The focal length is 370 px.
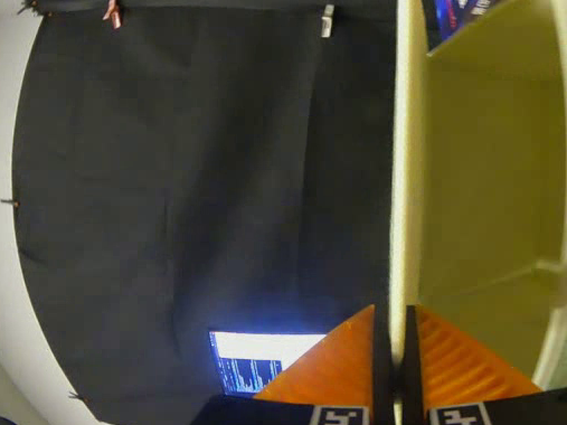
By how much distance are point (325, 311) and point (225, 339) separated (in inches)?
11.66

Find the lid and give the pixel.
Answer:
[406,143]

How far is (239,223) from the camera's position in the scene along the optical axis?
95.9 centimetres

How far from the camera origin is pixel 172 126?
0.937 meters

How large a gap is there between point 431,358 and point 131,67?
108.3cm

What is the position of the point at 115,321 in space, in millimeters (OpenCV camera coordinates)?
(-542, 393, 1007)

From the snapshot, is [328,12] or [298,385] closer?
[298,385]

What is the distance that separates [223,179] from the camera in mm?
947

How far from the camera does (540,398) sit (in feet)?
0.200

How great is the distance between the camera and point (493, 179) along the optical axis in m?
0.319

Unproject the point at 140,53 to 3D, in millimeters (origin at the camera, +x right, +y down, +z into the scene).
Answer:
(-449, -483, 915)

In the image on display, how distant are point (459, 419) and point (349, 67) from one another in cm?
98.6

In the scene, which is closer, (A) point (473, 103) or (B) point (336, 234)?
(A) point (473, 103)

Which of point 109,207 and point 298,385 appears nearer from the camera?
point 298,385

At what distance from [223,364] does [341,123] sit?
2.749 ft

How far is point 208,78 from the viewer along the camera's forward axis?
919mm

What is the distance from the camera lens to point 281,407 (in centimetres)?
7.9

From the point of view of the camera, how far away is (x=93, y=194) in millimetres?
964
